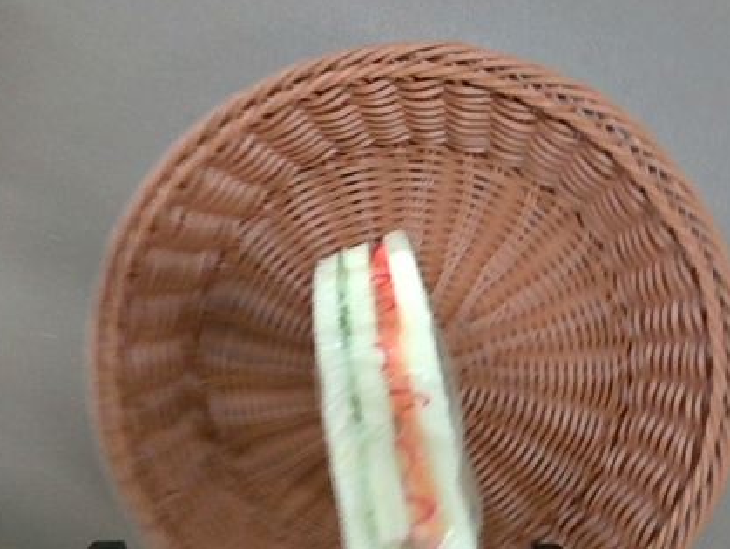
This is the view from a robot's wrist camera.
farther one between the surface at (101, 379) and the surface at (68, 511)	surface at (68, 511)
the sandwich located at (389, 413) z distance from camera (inches)	10.0
camera depth of the basket located at (605, 260) (inches)	12.8
measured depth of the surface at (96, 234) (inches)	14.1
the surface at (230, 393) observed depth (inches)	13.7
the surface at (441, 7) depth value (inches)	13.2
distance from the basket located at (605, 260) to the sandwich located at (389, 413) (inches)	5.5
the surface at (4, 128) z-depth (inches)	14.1
